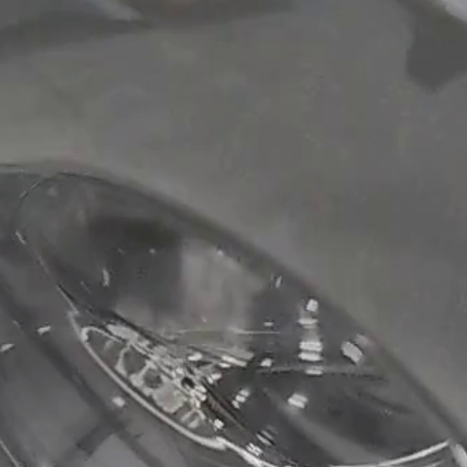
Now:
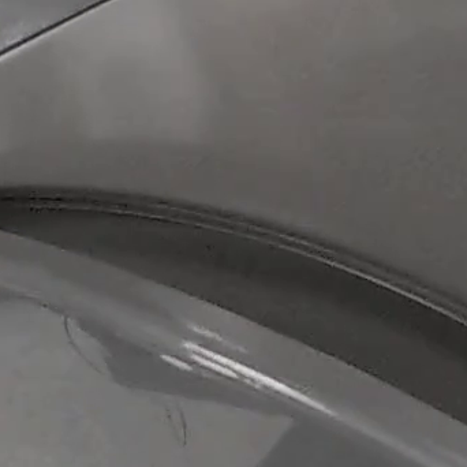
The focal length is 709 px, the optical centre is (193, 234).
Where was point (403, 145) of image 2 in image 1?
out of view
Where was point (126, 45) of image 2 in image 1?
out of view
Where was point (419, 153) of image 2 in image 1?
out of view
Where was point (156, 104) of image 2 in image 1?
out of view
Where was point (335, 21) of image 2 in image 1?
out of view
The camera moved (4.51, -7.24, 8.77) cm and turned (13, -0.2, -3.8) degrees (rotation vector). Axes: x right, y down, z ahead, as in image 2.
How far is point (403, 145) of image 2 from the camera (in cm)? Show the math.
Same point in image 1: out of view, so can't triangulate
Depth by eye ≈ 13.3 cm
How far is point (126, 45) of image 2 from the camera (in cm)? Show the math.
Same point in image 1: out of view, so can't triangulate
Depth by eye ≈ 14.6 cm
